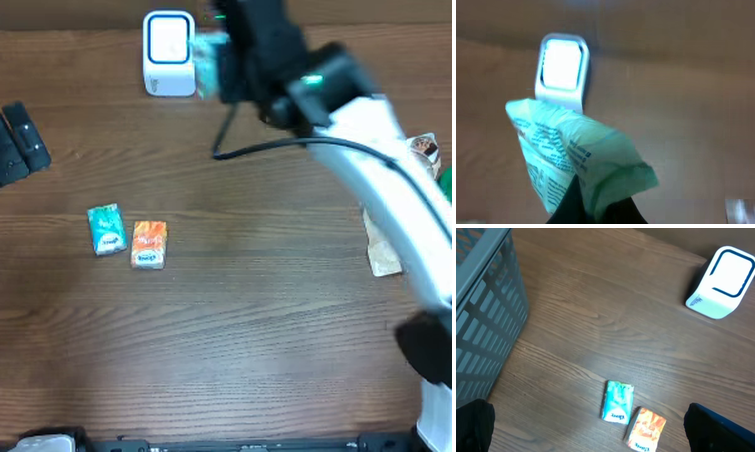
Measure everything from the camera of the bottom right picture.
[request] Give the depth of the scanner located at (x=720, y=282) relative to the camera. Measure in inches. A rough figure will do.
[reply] 17 inches.
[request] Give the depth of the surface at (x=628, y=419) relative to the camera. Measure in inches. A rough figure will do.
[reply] 15 inches.
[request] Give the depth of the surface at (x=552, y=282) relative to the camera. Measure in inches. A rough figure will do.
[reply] 18 inches.
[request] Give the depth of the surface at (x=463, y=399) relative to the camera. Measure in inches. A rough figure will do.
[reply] 10 inches.
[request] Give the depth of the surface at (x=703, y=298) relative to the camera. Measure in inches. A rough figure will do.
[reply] 17 inches.
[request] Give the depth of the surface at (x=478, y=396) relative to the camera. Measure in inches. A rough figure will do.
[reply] 12 inches.
